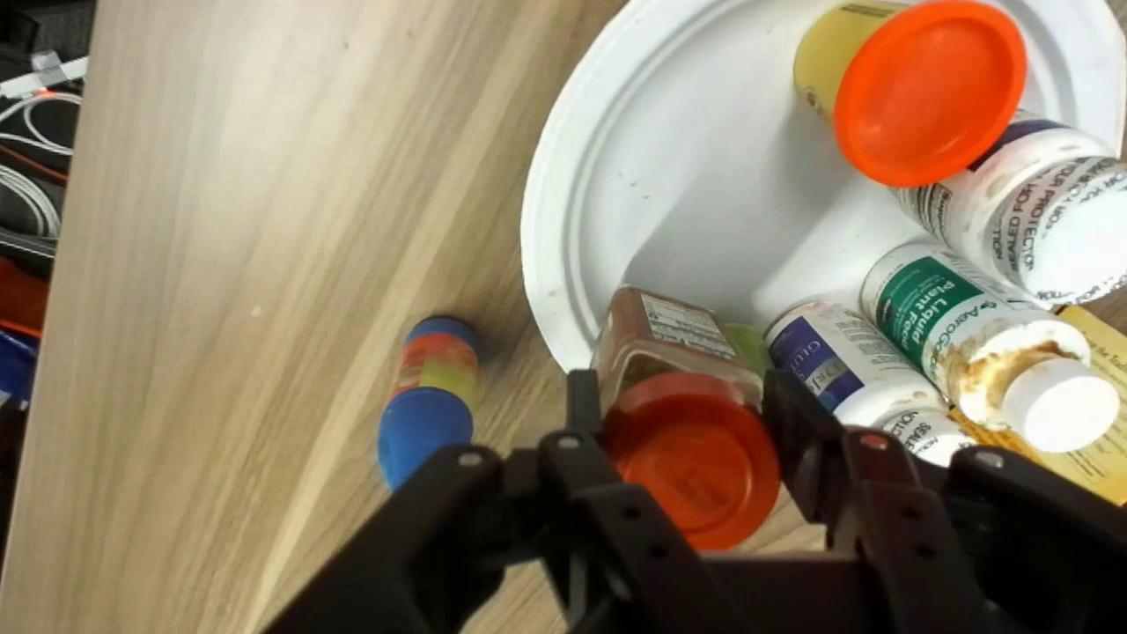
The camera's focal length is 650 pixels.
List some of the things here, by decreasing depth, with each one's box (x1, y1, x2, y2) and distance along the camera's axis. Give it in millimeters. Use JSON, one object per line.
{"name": "white cable", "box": [0, 165, 61, 238], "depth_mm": 1307}
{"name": "white plate", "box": [521, 0, 1127, 369], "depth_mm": 241}
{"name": "white plastic bottle", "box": [767, 301, 976, 467], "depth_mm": 238}
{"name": "white plastic bottle", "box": [861, 242, 1119, 453], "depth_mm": 207}
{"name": "orange lid yellow container", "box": [794, 0, 1027, 187], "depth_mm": 180}
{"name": "white plastic bottle", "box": [895, 110, 1127, 304], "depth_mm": 174}
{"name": "orange lid yellow container", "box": [603, 372, 780, 549], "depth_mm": 152}

